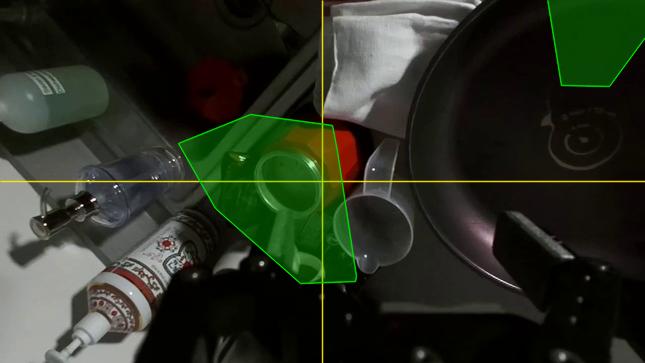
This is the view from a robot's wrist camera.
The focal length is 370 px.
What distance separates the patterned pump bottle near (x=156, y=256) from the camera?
19.6 inches

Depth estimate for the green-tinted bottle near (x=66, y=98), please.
20.4 inches

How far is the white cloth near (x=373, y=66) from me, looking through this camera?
13.1 inches

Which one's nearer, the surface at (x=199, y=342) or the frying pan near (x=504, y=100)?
the surface at (x=199, y=342)

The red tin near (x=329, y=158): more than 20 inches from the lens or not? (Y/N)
N

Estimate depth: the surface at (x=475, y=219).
15.4 inches

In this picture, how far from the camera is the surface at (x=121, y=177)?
19.4 inches

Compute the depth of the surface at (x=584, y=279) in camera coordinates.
4.3 inches

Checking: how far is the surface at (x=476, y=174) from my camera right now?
15.2 inches

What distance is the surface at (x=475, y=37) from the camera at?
12.3 inches

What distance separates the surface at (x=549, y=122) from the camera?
13.5 inches

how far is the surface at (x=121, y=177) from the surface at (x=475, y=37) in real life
17.8 inches

